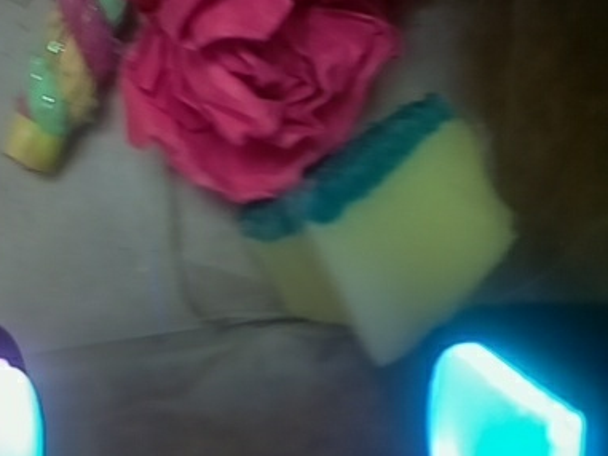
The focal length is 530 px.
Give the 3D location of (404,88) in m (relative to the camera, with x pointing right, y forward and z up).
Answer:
(0.024, 0.126, 0.033)

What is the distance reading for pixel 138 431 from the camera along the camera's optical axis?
0.135 meters

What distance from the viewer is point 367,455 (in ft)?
0.504

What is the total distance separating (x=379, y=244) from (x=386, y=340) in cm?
1.3

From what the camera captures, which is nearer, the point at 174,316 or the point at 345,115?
the point at 345,115

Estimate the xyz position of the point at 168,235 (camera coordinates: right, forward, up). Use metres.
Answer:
(-0.034, 0.132, -0.002)

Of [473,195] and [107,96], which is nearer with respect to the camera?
[473,195]

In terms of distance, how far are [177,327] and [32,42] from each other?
8.1cm

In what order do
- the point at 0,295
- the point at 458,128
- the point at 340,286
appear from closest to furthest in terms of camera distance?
the point at 340,286 < the point at 458,128 < the point at 0,295

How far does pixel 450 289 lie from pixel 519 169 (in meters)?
0.049

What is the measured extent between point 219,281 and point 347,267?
0.069 metres

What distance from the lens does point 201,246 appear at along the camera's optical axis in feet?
0.438

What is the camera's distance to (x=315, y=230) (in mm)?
71

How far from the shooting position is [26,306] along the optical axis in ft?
0.404

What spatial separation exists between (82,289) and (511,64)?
0.113 meters

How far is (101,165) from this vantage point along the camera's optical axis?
12.4 centimetres

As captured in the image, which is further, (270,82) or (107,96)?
(107,96)

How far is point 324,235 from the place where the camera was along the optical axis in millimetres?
72

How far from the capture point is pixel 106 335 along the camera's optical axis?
13.1cm

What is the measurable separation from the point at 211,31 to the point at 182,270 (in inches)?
2.92

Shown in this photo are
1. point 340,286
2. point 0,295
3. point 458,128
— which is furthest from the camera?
point 0,295

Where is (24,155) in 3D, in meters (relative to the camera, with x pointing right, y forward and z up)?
(-0.062, 0.110, 0.016)

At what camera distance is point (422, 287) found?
8.1 centimetres
